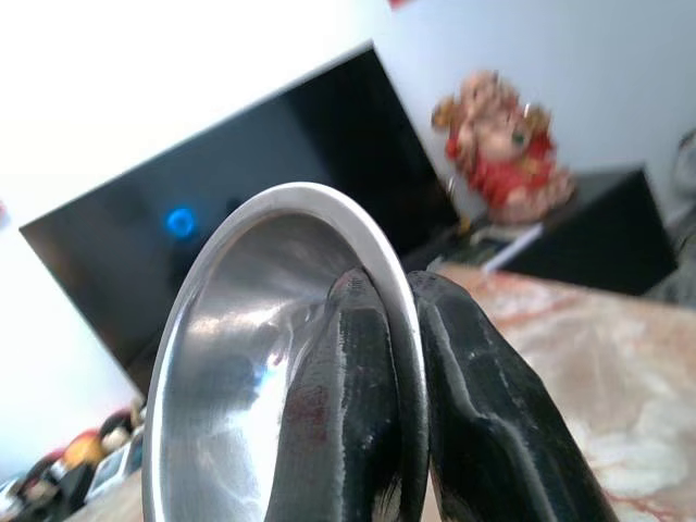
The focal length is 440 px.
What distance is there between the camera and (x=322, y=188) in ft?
0.378

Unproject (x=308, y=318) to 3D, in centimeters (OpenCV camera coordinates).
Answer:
(-1.5, 2.2, 16.0)

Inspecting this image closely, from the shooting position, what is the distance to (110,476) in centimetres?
99.9

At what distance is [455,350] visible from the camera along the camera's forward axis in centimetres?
6.6

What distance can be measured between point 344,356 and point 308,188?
0.209 ft

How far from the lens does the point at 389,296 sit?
8.2cm

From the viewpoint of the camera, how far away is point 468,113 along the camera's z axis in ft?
4.112

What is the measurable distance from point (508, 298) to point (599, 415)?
0.248 metres

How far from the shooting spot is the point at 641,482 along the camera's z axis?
273 mm

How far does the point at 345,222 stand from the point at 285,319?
2.81 inches

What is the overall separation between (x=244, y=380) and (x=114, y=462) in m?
1.126

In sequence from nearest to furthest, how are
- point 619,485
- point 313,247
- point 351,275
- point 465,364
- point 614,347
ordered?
point 465,364, point 351,275, point 313,247, point 619,485, point 614,347

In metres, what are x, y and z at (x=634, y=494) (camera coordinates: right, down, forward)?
(0.174, 0.144, 0.269)

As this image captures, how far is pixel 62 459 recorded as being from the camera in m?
1.149

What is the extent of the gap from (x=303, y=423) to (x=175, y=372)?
0.117 m

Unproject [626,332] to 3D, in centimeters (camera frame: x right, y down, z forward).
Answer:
(25.2, 6.7, 39.8)

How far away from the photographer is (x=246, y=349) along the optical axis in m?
0.165

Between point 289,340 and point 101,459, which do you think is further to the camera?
point 101,459

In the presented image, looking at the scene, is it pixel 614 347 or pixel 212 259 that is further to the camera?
pixel 614 347

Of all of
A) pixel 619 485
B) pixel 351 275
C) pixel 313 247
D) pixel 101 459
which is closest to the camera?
pixel 351 275

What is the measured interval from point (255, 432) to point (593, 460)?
0.260 meters

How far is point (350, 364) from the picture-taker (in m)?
0.064
